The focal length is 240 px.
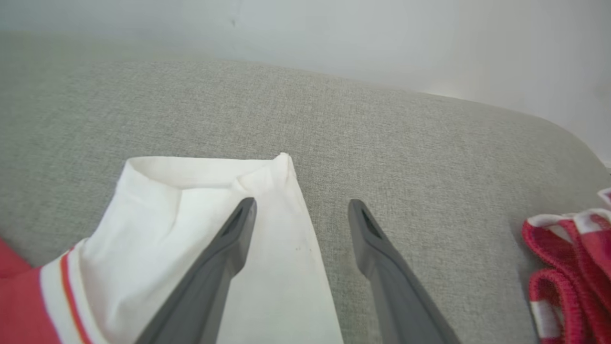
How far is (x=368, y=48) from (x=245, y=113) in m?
0.37

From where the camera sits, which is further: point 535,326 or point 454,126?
point 454,126

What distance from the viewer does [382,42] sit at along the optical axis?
438 mm

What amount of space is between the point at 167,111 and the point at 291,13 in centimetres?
34.1

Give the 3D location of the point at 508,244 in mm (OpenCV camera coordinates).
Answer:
(140, 51, 157)

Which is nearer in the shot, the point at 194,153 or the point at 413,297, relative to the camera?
the point at 413,297

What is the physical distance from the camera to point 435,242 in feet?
0.49

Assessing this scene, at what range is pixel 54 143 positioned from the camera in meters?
0.16

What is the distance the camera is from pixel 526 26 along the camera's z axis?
0.37 meters

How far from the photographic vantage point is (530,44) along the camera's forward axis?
1.285 ft

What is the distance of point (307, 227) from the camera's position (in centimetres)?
13.3

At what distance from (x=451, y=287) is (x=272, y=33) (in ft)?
1.59

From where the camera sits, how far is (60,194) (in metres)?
0.14

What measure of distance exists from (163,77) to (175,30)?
0.36 metres

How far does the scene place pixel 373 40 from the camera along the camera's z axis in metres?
0.44

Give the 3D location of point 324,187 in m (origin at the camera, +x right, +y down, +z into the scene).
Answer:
(0.014, 0.011, 0.161)

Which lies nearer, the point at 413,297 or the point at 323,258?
the point at 413,297

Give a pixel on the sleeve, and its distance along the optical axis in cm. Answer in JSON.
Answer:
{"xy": [166, 215], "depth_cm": 11.9}
